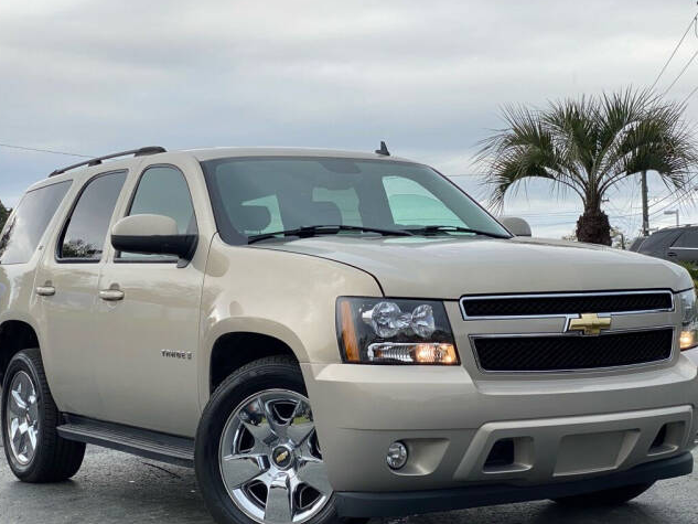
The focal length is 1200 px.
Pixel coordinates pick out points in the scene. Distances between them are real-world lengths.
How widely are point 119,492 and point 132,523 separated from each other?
984 millimetres

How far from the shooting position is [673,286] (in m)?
5.33

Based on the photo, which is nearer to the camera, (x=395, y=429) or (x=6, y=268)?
(x=395, y=429)

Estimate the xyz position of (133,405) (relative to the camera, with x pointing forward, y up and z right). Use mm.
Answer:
(6154, -734, -1101)

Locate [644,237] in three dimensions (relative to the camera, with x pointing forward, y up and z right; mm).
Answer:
(28295, 573, 6977)

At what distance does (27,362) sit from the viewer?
7346 millimetres

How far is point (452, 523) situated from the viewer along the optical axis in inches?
231

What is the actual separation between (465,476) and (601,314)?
0.90 metres

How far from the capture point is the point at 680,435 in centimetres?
521

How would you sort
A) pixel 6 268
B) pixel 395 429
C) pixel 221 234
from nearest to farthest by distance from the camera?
1. pixel 395 429
2. pixel 221 234
3. pixel 6 268

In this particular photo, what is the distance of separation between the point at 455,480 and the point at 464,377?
418mm

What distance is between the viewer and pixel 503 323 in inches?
188

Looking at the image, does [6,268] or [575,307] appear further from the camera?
[6,268]

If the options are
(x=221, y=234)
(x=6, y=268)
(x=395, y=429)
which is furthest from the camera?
(x=6, y=268)

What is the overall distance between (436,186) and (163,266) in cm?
177

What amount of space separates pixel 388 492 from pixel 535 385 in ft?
2.37

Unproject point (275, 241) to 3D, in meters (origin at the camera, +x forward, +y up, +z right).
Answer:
(5.70, 0.10, -0.35)

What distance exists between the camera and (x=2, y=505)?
21.8ft

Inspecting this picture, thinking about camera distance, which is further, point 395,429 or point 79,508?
point 79,508

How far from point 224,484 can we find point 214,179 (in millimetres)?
1641

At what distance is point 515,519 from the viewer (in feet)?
19.6

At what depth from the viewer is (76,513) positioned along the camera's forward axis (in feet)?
21.0

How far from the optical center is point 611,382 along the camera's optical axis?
194 inches
